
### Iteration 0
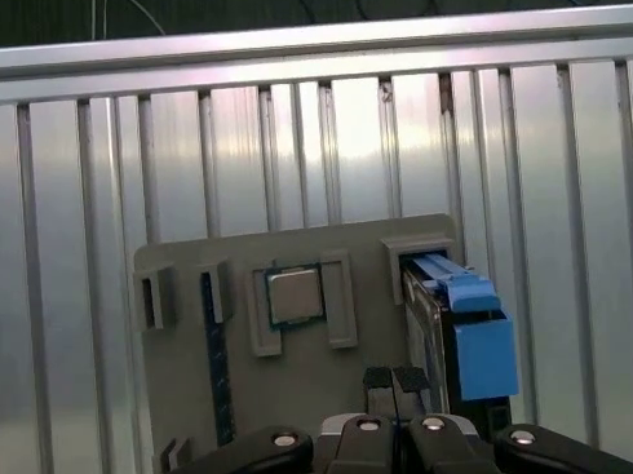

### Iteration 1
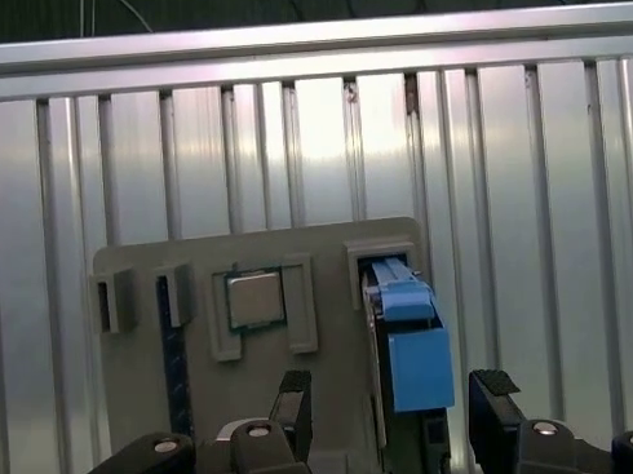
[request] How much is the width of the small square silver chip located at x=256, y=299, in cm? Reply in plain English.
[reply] The breadth of the small square silver chip located at x=256, y=299 is about 3.2 centimeters.
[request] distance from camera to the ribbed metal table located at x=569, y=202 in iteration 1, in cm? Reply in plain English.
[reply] The depth of the ribbed metal table located at x=569, y=202 in iteration 1 is 33.6 centimeters.
